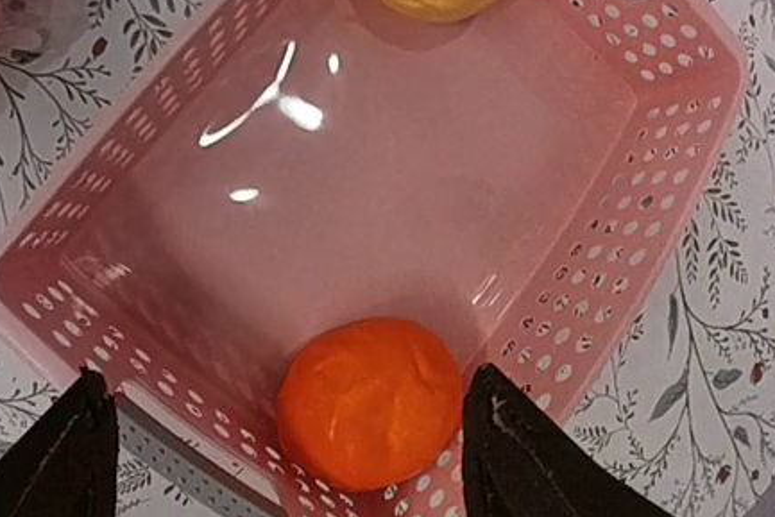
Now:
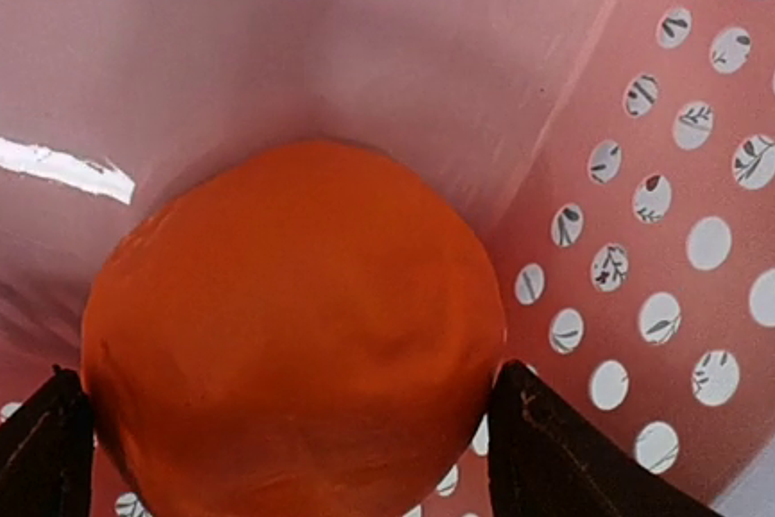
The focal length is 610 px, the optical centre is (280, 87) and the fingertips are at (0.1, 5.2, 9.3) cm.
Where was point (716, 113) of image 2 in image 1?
[534, 348]
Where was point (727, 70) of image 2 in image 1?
[540, 335]
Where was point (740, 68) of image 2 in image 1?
[544, 334]
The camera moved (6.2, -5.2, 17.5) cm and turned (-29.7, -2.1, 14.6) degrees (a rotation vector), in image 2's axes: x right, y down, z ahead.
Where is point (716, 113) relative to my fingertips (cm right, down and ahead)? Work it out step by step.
Same point in image 1: (534, 348)
Lens distortion: too large to triangulate
Depth by eye: about 8.3 cm
Right of the camera: about 7.2 cm
Down from the camera: about 0.4 cm
Offset = (right, down, depth) - fingertips = (7.2, 0.4, 8.3) - (0.1, 5.2, 9.3) = (7.1, -4.8, -1.0) cm
Is that point where the fingertips would close? no
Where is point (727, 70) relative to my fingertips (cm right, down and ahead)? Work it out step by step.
Same point in image 1: (540, 335)
Lens distortion: large, but it mostly cancels out here
Without the rotation = (540, 335) rotated by (29.7, 2.1, -14.6) degrees = (569, -63)
Disparity in x = 569 - 727 = -158 px
Pixels from centre = 569 - 280 = 289 px
Depth = (focal length * move right - pixels from centre * move ahead) / disparity = (610 * 6.2 - 289 * 17.5) / (-158) = (3782 - 5057.5) / (-158) = -1275.5 / (-158) = 8.1 cm
Right of the camera: about 7.3 cm
Down from the camera: about -0.3 cm
Offset = (right, down, depth) - fingertips = (7.3, -0.3, 8.1) - (0.1, 5.2, 9.3) = (7.2, -5.5, -1.2) cm
Is that point where the fingertips would close? no
